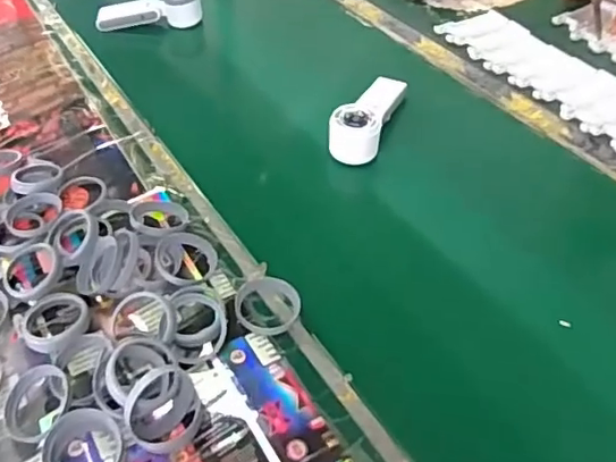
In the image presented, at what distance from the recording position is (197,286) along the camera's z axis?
60.6 centimetres

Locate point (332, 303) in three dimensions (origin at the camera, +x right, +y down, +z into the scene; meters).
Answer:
(0.027, 0.085, 0.799)

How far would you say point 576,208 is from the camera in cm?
72.8

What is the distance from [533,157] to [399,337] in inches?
10.44

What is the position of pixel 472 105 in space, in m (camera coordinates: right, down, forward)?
(0.210, -0.166, 0.826)

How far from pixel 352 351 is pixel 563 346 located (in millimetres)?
232

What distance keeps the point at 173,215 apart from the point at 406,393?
0.331 meters

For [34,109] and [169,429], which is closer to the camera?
[169,429]

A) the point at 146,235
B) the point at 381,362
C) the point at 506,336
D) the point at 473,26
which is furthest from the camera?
the point at 473,26

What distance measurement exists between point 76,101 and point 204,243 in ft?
1.039

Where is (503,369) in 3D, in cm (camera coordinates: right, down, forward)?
(19.9, 13.9, 69.7)

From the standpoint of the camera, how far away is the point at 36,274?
2.060 ft

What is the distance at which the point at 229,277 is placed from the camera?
0.614 m

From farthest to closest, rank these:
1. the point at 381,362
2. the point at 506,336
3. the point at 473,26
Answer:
the point at 473,26, the point at 381,362, the point at 506,336

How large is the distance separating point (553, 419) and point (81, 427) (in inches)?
17.56

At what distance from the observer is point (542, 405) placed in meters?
0.673

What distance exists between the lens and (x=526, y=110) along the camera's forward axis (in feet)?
2.662

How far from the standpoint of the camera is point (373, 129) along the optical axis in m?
0.729

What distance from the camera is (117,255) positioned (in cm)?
59.2

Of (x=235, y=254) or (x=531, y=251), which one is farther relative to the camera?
(x=531, y=251)

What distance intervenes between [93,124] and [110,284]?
27.6cm

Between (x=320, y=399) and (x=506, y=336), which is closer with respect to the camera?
(x=320, y=399)

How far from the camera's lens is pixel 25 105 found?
804 millimetres
